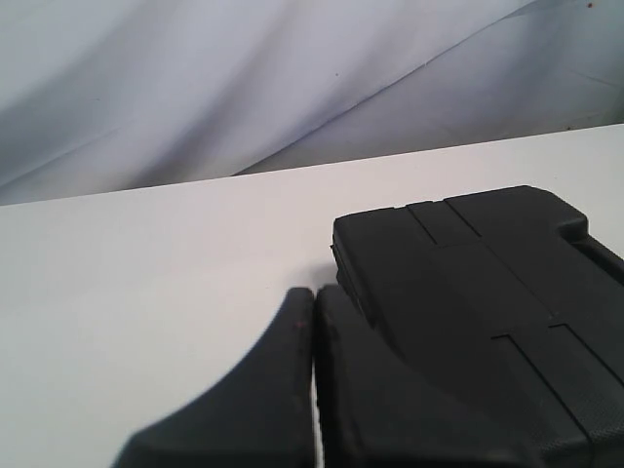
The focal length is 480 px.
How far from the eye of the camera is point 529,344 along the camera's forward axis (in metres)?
0.277

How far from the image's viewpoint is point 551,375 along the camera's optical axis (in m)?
0.255

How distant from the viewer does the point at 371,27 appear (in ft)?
2.954

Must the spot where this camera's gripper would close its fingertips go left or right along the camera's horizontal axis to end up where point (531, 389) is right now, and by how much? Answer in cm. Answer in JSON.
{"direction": "right", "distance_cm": 11.1}

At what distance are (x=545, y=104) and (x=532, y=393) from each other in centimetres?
94.3

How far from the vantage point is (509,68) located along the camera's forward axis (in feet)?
3.242

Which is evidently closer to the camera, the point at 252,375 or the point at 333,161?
the point at 252,375

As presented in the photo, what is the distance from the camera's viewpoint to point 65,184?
95.7 cm

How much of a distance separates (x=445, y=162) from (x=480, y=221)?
0.280 m

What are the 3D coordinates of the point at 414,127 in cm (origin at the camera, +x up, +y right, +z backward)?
(18.0, 22.2, -101.8)

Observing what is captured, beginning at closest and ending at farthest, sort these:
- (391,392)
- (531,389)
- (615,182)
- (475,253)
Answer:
(391,392) → (531,389) → (475,253) → (615,182)

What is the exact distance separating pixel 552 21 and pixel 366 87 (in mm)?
388

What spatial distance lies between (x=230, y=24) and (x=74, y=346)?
0.637 m

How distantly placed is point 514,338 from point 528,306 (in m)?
0.036

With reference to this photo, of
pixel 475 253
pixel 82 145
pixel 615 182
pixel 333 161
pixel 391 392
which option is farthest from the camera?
pixel 333 161

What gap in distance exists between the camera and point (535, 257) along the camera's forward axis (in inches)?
14.02

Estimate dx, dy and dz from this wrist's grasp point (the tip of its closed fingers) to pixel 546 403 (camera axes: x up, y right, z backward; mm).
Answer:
(-62, 115, -120)

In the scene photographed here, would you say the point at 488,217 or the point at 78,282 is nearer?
the point at 488,217

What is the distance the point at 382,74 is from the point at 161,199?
518mm

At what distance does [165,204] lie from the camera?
64.2cm

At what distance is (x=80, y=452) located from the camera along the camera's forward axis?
32.3 centimetres

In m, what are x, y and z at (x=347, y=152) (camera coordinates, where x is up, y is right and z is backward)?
(0.128, 0.080, -1.023)

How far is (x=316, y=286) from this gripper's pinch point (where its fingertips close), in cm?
33.8

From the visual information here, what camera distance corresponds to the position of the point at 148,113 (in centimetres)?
91.4

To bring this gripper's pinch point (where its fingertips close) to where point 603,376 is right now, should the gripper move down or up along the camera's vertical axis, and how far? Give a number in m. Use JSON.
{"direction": "down", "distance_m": 0.054}

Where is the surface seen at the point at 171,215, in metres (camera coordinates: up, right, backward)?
(-0.005, -0.176, -0.610)

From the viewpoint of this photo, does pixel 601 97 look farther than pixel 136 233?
Yes
